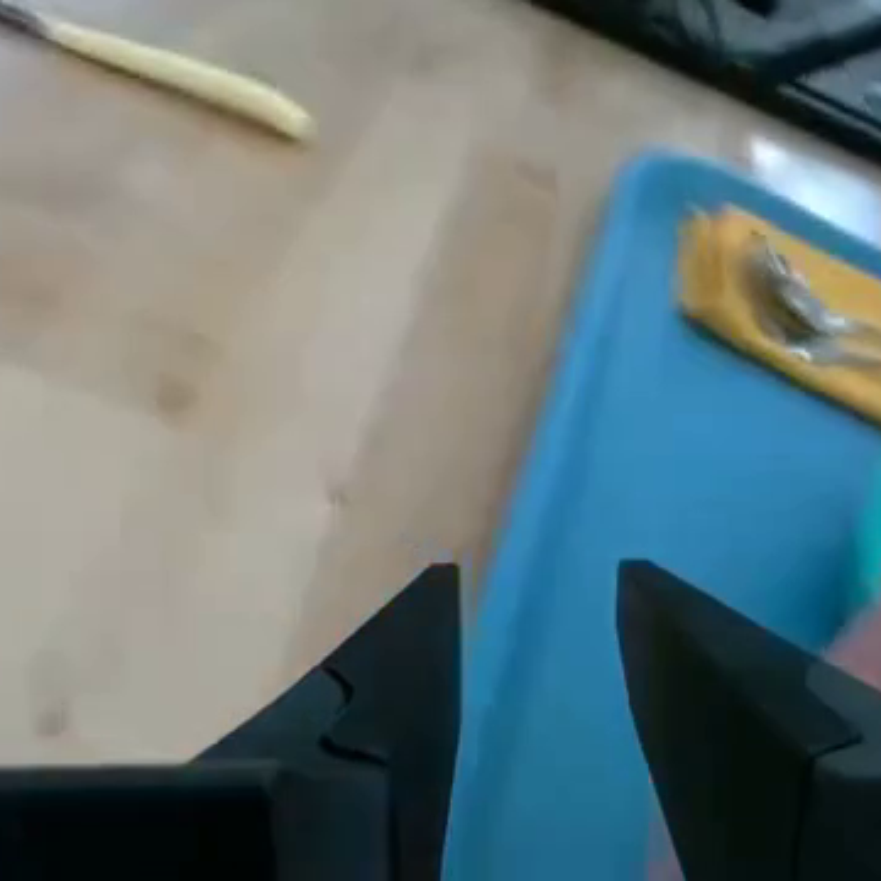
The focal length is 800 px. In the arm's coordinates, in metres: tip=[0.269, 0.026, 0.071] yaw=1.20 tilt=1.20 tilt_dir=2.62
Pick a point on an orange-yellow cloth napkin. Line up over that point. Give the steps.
Orange-yellow cloth napkin: pixel (857, 294)
Spot straight below the gripper: (383, 792)
Error right in the image: about 0.219 m
Error up in the image: about 0.273 m
Image right, in the arm's axes = (cos(yaw), sin(yaw)) = (cos(1.20), sin(1.20)) = (0.362, 0.932)
Image up, in the arm's axes = (-sin(yaw), cos(yaw)) = (-0.932, 0.362)
Move = error right * image right + error up * image up = 0.219 * (0.362, 0.932) + 0.273 * (-0.932, 0.362) = (-0.175, 0.303) m
New position = tip + move = (0.269, 0.026) + (-0.175, 0.303) = (0.094, 0.329) m
Length of the move = sqrt((-0.175)^2 + 0.303^2) = 0.350 m
Already lined up (within 0.02 m)? 0.350 >= 0.02, so no
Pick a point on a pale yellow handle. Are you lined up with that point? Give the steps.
Pale yellow handle: pixel (167, 69)
Spot straight below the gripper: (383, 792)
Error right in the image: about -0.113 m
Error up in the image: about 0.266 m
Image right, in the arm's axes = (cos(yaw), sin(yaw)) = (cos(1.20), sin(1.20)) = (0.362, 0.932)
Image up, in the arm's axes = (-sin(yaw), cos(yaw)) = (-0.932, 0.362)
Move = error right * image right + error up * image up = -0.113 * (0.362, 0.932) + 0.266 * (-0.932, 0.362) = (-0.289, -0.009) m
New position = tip + move = (0.269, 0.026) + (-0.289, -0.009) = (-0.020, 0.017) m
Length of the move = sqrt((-0.289)^2 + (-0.009)^2) = 0.289 m
Lined up (within 0.02 m)? 0.289 >= 0.02, so no
